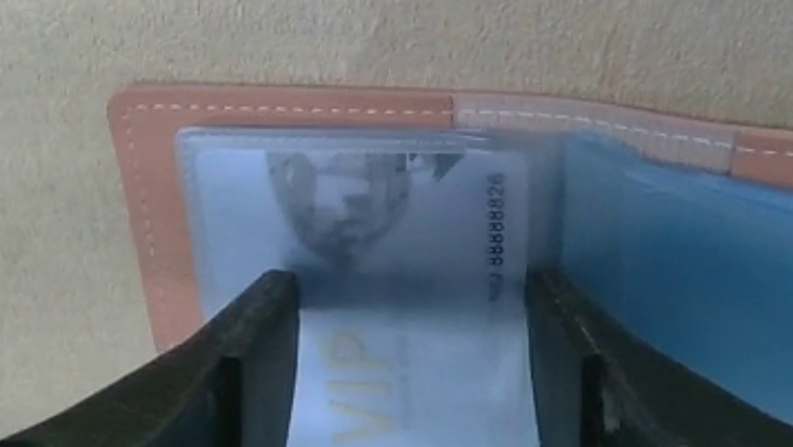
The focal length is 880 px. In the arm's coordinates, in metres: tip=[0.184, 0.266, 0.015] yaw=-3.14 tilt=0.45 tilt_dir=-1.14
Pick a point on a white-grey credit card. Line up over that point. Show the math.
White-grey credit card: pixel (396, 227)
Going straight down, the gripper lands at: (415, 282)
Error right in the picture ≈ -0.003 m
Error up in the picture ≈ 0.011 m
Picture right, in the arm's axes = (cos(yaw), sin(yaw)) = (cos(-3.14), sin(-3.14)) = (-1.000, -0.002)
Picture up, in the arm's axes = (-sin(yaw), cos(yaw)) = (0.002, -1.000)
Move = error right · picture right + error up · picture up = -0.003 · (-1.000, -0.002) + 0.011 · (0.002, -1.000) = (0.003, -0.011) m
Goal = tip + move = (0.184, 0.266) + (0.003, -0.011) = (0.187, 0.255) m
Length of the move = √(0.003² + (-0.011)²) = 0.011 m
Lined up to begin with (within 0.02 m)? 0.011 < 0.02, so yes
